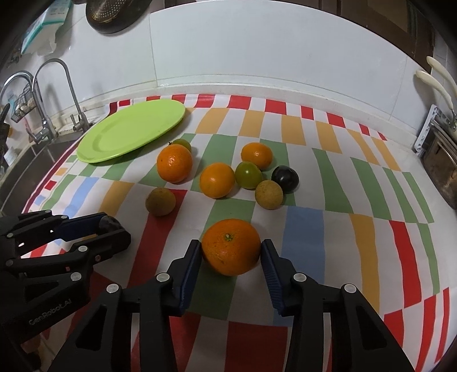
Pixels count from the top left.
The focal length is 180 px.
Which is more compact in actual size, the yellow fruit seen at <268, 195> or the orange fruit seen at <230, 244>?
yellow fruit

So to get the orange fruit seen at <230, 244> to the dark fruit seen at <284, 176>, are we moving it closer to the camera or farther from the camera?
farther

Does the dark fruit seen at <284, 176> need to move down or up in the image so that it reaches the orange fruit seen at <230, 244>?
down

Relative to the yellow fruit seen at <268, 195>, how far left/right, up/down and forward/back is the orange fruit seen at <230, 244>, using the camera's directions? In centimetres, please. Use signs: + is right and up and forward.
-3.3, -3.1, -4.4

